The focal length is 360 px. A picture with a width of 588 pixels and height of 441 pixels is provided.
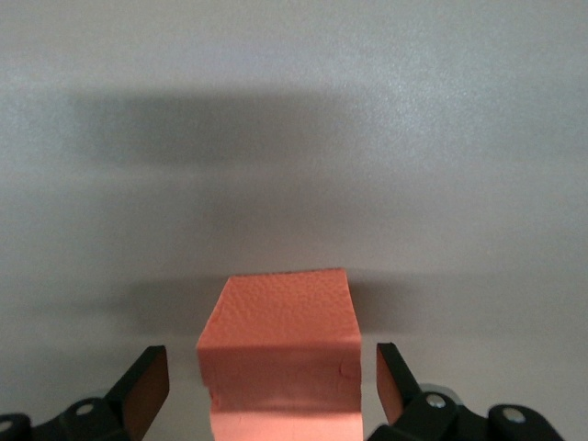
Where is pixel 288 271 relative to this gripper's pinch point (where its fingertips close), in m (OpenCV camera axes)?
(0.007, -0.034, 0.018)

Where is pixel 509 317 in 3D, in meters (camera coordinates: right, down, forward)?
(0.112, 0.050, 0.186)

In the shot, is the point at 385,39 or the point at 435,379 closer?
the point at 385,39

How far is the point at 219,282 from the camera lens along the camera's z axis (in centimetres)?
18.5

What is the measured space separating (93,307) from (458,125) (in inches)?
8.12

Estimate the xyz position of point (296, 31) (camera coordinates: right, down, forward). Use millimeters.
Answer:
(0, -81, 151)

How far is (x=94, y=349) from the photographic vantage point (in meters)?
0.198

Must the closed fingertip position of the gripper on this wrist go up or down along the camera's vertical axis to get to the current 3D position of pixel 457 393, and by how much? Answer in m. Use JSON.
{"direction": "down", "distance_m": 0.038}

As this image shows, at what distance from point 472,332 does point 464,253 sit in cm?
4.6

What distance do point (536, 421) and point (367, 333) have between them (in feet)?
0.334

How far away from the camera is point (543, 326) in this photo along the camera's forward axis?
0.187m

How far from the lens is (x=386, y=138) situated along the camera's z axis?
0.162m

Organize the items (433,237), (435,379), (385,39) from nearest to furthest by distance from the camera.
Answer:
(385,39) → (433,237) → (435,379)

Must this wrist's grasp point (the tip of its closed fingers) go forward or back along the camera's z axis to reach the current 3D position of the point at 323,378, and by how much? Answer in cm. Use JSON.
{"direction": "back", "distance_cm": 3.7}

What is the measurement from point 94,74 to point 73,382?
171mm

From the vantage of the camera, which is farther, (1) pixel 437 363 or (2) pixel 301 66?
(1) pixel 437 363

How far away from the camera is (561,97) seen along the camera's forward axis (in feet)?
0.511

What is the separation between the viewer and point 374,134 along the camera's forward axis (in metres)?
0.162

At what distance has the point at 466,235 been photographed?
0.174m

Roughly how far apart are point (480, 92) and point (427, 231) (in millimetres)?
67

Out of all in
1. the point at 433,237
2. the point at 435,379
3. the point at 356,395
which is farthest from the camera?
the point at 435,379

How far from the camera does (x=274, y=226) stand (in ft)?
0.576

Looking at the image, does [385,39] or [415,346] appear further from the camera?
[415,346]

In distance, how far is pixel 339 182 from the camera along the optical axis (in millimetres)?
168

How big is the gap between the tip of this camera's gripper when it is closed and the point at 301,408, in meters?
0.037

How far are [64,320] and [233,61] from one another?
0.164m

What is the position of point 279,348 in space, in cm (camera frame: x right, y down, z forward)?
(-0.6, 4.4, 12.4)
